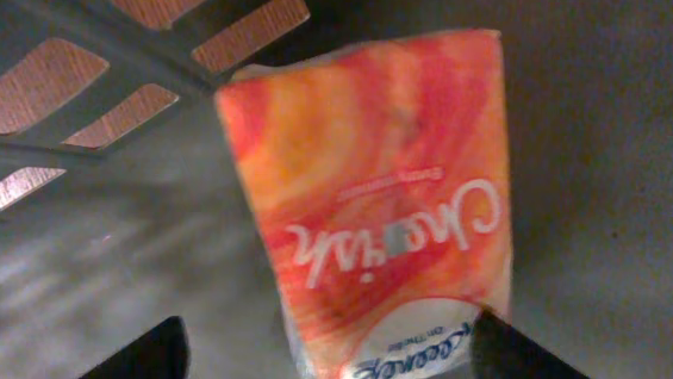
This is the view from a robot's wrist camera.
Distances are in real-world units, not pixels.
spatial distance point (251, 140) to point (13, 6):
3.6 cm
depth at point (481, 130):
6.8 cm
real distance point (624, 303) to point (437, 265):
6.3 cm
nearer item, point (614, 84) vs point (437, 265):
point (437, 265)
